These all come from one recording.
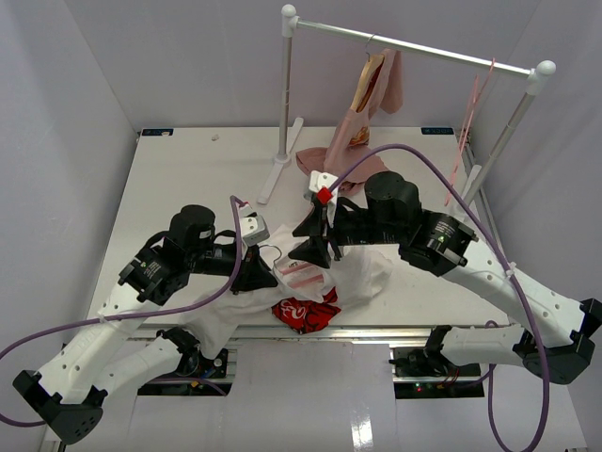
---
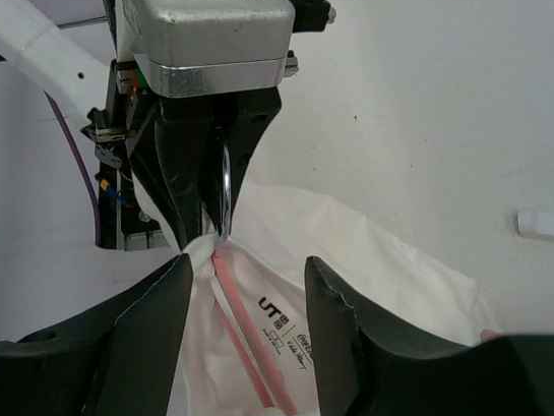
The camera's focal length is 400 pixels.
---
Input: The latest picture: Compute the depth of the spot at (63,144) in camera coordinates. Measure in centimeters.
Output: 58 centimeters
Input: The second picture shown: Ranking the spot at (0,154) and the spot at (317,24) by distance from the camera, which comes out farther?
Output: The spot at (0,154)
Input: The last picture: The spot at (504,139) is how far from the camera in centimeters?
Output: 56 centimeters
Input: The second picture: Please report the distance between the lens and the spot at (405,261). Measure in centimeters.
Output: 49 centimeters
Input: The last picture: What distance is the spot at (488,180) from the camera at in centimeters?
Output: 53 centimeters
